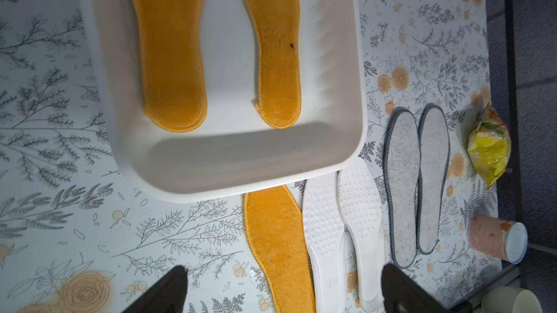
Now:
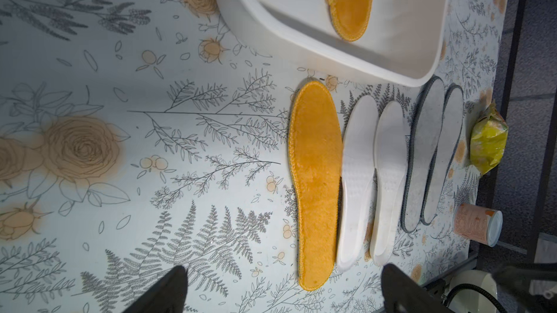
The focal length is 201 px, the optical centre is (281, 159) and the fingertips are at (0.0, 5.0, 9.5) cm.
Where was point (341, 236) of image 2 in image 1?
[319, 295]
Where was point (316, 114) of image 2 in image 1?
[267, 202]
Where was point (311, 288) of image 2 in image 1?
out of view
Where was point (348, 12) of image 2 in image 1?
[277, 107]
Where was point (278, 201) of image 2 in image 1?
[248, 282]
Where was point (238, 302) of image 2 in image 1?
out of view
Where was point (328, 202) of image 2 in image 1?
[297, 271]
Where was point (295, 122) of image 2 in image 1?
[248, 215]
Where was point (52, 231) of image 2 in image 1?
out of view
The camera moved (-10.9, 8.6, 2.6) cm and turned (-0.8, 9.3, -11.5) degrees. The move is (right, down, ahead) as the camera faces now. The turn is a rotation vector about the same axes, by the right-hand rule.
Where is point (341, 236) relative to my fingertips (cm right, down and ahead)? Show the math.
Same point in image 1: (319, 295)
Lens distortion: small
Without the rotation = (319, 295) rotated by (0.8, -9.3, 11.5) degrees = (259, 292)
Disparity in x = 259 - 341 = -82 px
Pixels from centre = 259 - 281 = -22 px
Depth = (focal length * move right - pixels from centre * move ahead) / disparity = (201 * (-10.9) - (-22) * 2.6) / (-82) = (-2190.9 - (-57.2)) / (-82) = -2133.7 / (-82) = 26.0 cm
Right of the camera ≈ 7.8 cm
Down from the camera ≈ 9.2 cm
From the fingertips = (right, down, depth) - fingertips = (7.8, 9.2, 26.0) - (0.0, 5.0, 9.5) = (7.8, 4.2, 16.5) cm
Would closing now pinch that exact spot? no
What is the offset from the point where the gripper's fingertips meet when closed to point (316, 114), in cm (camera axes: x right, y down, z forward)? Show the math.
Same point in image 1: (267, 202)
Lens distortion: small
Without the rotation = (267, 202) rotated by (0.8, -9.3, 11.5) degrees = (226, 193)
Disparity in x = 226 - 316 = -90 px
Pixels from centre = 226 - 281 = -55 px
Depth = (focal length * move right - pixels from centre * move ahead) / disparity = (201 * (-10.9) - (-55) * 2.6) / (-90) = (-2190.9 - (-143)) / (-90) = -2047.9 / (-90) = 22.8 cm
Right of the camera ≈ 4.0 cm
Down from the camera ≈ -4.8 cm
From the fingertips = (right, down, depth) - fingertips = (4.0, -4.8, 22.8) - (0.0, 5.0, 9.5) = (4.0, -9.8, 13.3) cm
Would closing now pinch that exact spot? no
